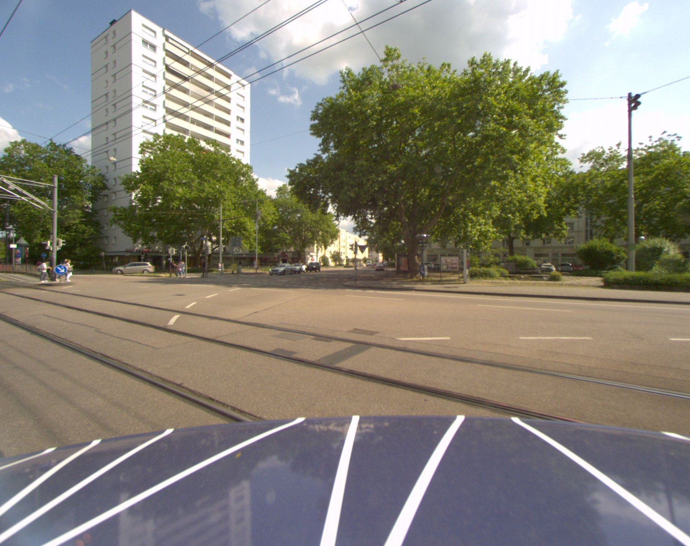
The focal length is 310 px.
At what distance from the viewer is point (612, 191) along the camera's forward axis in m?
39.2

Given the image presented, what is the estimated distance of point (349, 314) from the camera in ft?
32.5

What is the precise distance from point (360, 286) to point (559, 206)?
40300 mm

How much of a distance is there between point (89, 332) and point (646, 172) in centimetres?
5596

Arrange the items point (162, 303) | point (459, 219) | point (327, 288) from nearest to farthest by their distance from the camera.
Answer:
point (162, 303) → point (327, 288) → point (459, 219)

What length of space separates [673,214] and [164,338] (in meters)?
48.7

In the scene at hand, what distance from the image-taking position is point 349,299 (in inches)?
558

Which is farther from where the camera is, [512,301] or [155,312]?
[512,301]

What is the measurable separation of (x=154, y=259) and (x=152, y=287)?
2015 inches

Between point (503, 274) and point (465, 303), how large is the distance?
1977cm

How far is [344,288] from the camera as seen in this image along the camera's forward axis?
832 inches

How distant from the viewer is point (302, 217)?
222 feet

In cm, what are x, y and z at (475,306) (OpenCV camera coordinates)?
(555, 138, 1298)

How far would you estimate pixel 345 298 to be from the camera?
14563 mm

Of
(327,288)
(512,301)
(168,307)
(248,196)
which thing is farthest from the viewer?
(248,196)

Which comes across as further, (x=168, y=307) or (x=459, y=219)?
(x=459, y=219)

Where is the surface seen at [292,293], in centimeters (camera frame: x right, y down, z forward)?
(-276, 104, 1673)

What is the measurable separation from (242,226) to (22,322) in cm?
3851

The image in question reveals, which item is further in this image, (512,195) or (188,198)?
(188,198)

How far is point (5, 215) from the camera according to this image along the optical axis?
5505cm

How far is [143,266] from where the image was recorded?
4100 cm

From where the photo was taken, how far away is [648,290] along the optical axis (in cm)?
1632

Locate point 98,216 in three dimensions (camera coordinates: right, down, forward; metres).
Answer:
(-49.18, -11.37, 63.45)
